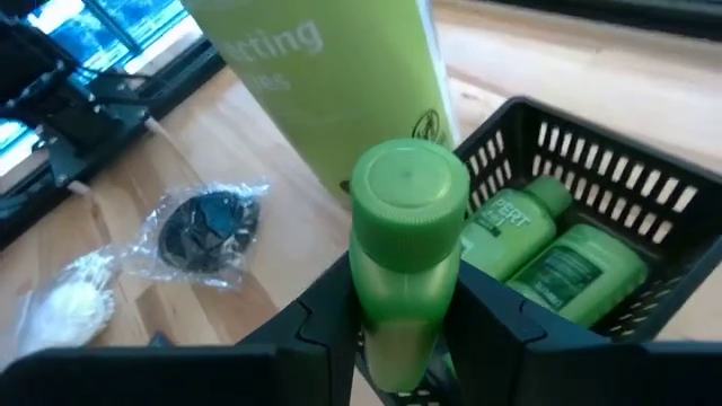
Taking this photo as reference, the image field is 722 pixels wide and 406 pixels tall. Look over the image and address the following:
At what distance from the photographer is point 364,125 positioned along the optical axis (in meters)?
0.181

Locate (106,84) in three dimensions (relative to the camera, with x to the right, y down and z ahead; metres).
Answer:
(-0.344, -0.157, 0.474)

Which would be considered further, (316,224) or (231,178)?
(231,178)

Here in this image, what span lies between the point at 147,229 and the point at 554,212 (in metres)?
0.325

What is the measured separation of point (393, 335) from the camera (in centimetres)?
8.1

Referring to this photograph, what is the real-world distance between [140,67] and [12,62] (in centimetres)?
21.6

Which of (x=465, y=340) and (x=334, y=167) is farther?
(x=334, y=167)

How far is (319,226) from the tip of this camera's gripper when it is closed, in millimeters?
164

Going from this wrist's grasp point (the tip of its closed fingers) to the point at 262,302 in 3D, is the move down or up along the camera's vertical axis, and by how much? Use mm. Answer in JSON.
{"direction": "down", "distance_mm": 49}

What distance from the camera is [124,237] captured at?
34.0cm

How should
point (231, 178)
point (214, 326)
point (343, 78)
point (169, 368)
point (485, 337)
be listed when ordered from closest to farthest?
point (169, 368) < point (485, 337) < point (343, 78) < point (214, 326) < point (231, 178)

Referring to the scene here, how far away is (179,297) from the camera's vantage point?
276 millimetres

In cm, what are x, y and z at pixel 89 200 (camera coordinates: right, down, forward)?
(-30.7, -0.3, 39.7)

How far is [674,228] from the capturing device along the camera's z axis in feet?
0.547

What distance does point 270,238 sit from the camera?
0.276 metres

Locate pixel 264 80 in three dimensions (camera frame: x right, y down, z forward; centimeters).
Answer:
(-4.7, -5.6, 16.6)

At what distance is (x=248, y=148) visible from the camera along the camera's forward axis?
34.8cm

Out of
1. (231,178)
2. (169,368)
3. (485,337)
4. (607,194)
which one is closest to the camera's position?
(169,368)

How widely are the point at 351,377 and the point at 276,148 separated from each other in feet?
0.906

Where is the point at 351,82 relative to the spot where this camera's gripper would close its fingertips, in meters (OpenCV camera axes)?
(-0.018, -0.072, 0.052)

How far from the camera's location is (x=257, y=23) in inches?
5.41

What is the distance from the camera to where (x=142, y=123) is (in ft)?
1.366

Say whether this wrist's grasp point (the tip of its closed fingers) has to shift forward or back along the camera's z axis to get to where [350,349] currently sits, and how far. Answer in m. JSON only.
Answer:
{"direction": "back", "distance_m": 0.030}

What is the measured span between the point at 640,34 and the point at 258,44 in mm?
270

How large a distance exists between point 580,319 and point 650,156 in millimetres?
78

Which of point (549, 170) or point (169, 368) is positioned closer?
point (169, 368)

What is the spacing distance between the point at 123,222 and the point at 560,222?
0.377 metres
